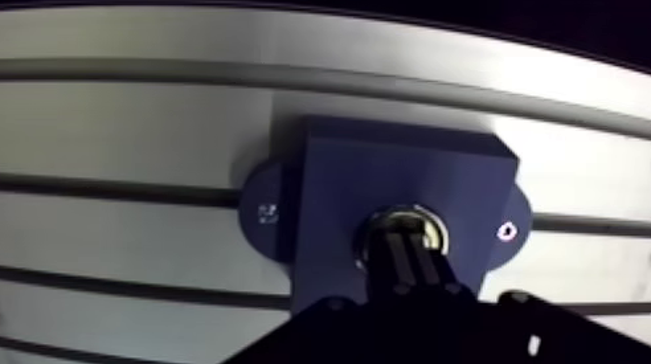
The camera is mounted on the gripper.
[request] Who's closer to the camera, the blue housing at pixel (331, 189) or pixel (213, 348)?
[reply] The blue housing at pixel (331, 189)
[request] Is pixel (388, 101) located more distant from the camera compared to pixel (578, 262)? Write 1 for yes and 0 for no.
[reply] 0
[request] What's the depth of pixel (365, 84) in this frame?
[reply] 18.4 centimetres
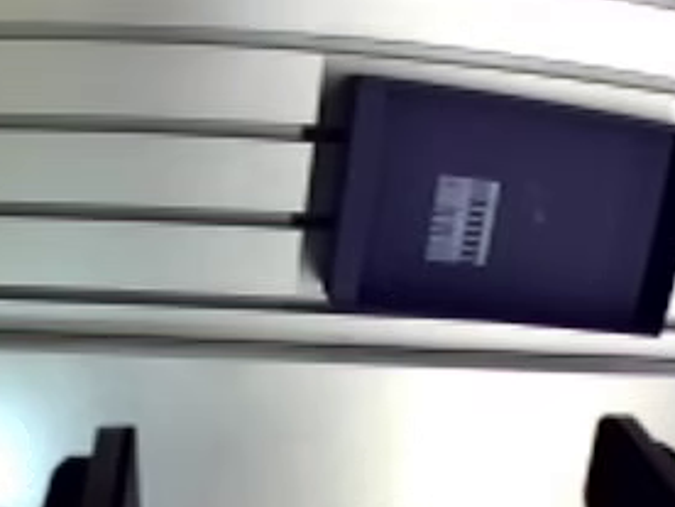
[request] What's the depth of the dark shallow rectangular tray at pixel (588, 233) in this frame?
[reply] 54.9 centimetres
